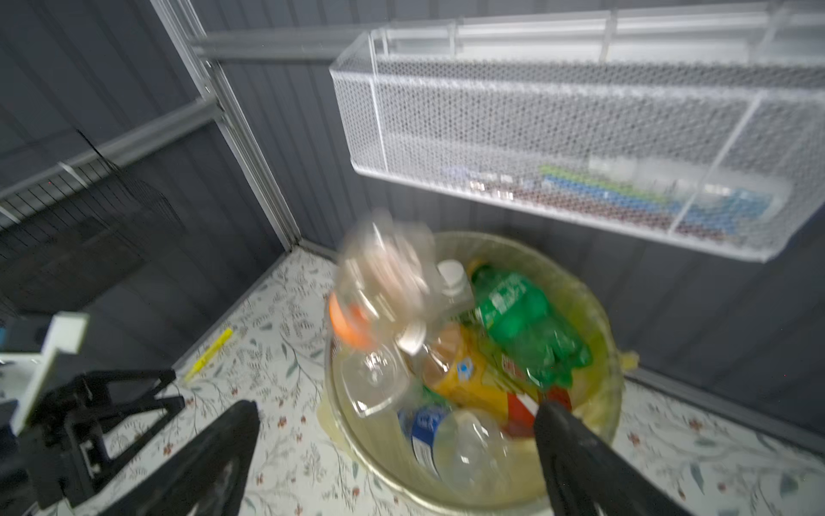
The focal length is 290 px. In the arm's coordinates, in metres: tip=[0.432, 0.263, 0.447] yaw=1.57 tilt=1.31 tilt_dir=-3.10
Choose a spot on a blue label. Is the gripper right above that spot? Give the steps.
Blue label: at (427, 422)
Going straight down, the gripper lands: below the picture
Error right in the picture: about 0.000 m
Error up in the picture: about 0.061 m
Picture right, in the arm's axes = (cos(yaw), sin(yaw)) = (cos(1.57), sin(1.57)) = (0.001, 1.000)
Picture up, in the arm's axes = (-sin(yaw), cos(yaw)) = (-1.000, 0.001)
Move = error right * picture right + error up * picture up = 0.000 * (0.001, 1.000) + 0.061 * (-1.000, 0.001) = (-0.061, 0.000) m
New position = tip + move = (0.432, 0.263) + (-0.061, 0.000) = (0.371, 0.263) m
Length of the move = sqrt((-0.061)^2 + 0.000^2) = 0.061 m
Lined up (within 0.02 m)? 0.061 >= 0.02, so no
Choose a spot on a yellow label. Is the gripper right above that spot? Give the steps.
Yellow label: at (464, 370)
Going straight down, the gripper lands: below the picture
Error right in the picture: about 0.036 m
Error up in the picture: about 0.090 m
Picture right, in the arm's axes = (cos(yaw), sin(yaw)) = (cos(1.57), sin(1.57)) = (0.001, 1.000)
Picture up, in the arm's axes = (-sin(yaw), cos(yaw)) = (-1.000, 0.001)
Move = error right * picture right + error up * picture up = 0.036 * (0.001, 1.000) + 0.090 * (-1.000, 0.001) = (-0.090, 0.036) m
New position = tip + move = (0.432, 0.263) + (-0.090, 0.036) = (0.342, 0.299) m
Length of the move = sqrt((-0.090)^2 + 0.036^2) = 0.097 m
Lined up (within 0.02 m)? 0.097 >= 0.02, so no
